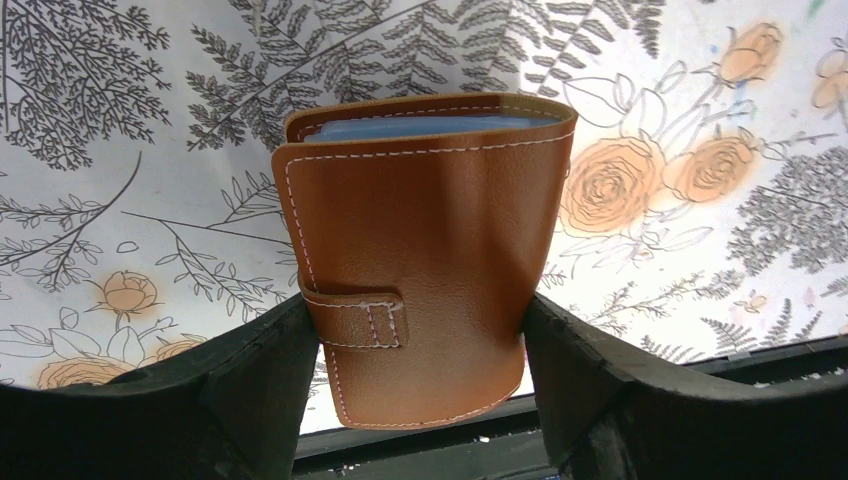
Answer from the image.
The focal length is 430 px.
How wide is the card holder at (419, 205), so I know how far to open the claw?
=> 6.9 centimetres
camera to the card holder at (419, 205) distance pls
=> 10.2 centimetres
